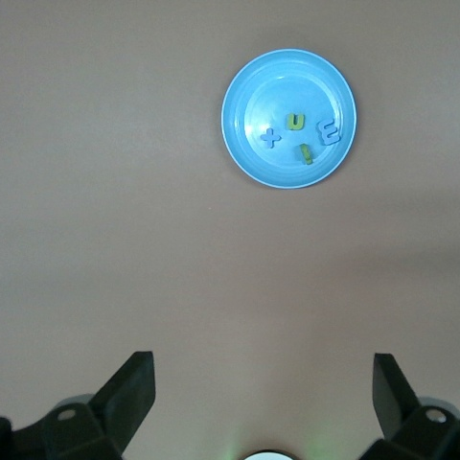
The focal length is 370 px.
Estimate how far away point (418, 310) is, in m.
0.623
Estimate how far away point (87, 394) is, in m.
0.683
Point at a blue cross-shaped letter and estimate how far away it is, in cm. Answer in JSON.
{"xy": [269, 138], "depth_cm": 56.8}
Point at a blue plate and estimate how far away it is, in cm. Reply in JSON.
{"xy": [288, 109], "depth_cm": 56.2}
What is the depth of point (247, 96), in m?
0.556
